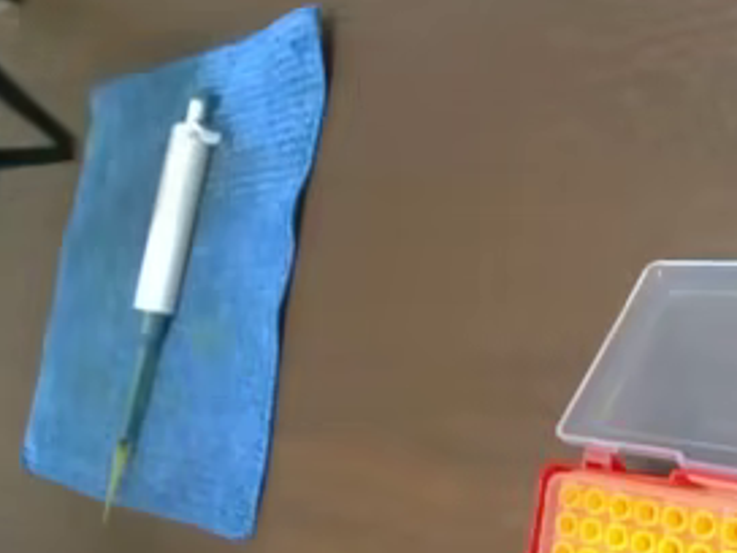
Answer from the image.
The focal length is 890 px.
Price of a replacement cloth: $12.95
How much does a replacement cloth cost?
A replacement cloth costs $12.95.

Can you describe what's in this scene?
A white and grey pipette with a yellowish tip lies on a blue cloth on a brown surface. At the lower right is an open red box with a clear lid, filled with rows of yellow pipette tips. Part of a black object shows at the left edge.

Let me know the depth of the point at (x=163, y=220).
roughly 22.6 in

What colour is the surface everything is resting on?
Brown

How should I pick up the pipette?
Hold it by its thick white body and avoid touching the thin tip.

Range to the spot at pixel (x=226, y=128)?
roughly 22.8 in

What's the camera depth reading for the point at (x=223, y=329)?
roughly 21.0 in

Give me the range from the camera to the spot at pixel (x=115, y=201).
roughly 26.5 in

